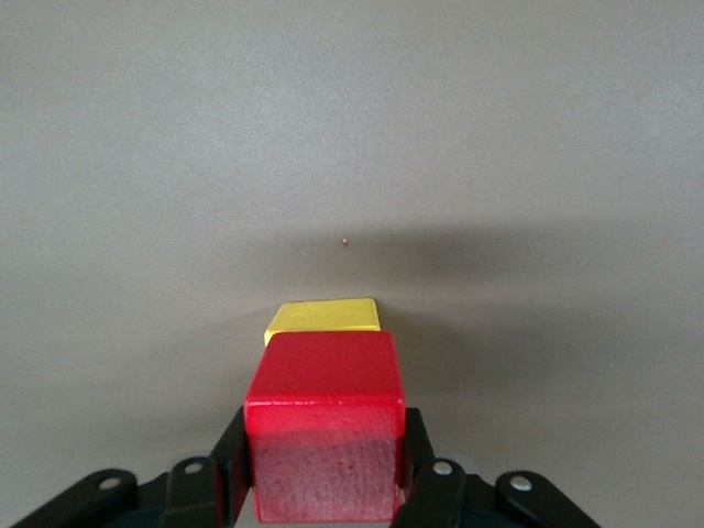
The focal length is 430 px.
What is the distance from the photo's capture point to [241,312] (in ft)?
0.742

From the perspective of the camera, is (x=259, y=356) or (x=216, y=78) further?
(x=259, y=356)

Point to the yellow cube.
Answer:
[321, 317]

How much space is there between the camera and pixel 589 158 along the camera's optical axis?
0.210 metres

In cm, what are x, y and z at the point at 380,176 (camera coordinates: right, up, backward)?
(1.2, 4.6, -21.2)

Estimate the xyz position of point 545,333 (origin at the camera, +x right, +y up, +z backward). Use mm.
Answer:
(102, -35, -228)

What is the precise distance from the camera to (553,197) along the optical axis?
21.4 cm

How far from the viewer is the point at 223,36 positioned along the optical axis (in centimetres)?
19.9

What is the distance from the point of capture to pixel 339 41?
0.199m

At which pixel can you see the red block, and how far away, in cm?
(325, 422), 13.3 cm

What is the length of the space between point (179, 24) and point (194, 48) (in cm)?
1.2

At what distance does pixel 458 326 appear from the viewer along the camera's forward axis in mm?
227

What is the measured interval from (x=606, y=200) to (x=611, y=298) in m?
0.052

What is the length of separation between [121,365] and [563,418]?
9.76 inches

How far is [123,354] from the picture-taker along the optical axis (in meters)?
0.231

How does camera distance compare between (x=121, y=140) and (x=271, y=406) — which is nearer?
(x=271, y=406)

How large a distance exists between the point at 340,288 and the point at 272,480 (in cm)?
10.6

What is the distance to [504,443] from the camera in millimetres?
242

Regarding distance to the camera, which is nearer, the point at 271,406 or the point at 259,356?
the point at 271,406
